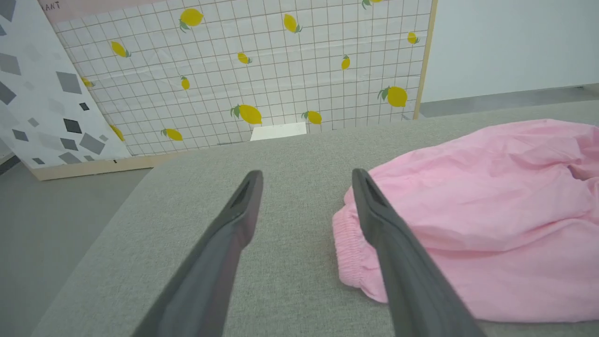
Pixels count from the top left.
depth of the surface at 121,175 = 105.4 cm
camera-to-lemon-print panel at pixel 261,70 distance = 82.9 cm
the surface at 390,260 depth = 7.0 cm
the surface at 401,133 depth value = 39.4 cm
range offset the surface at 68,152 behind the surface at 314,152 = 62.5 cm
the surface at 197,142 camera range = 99.2 cm
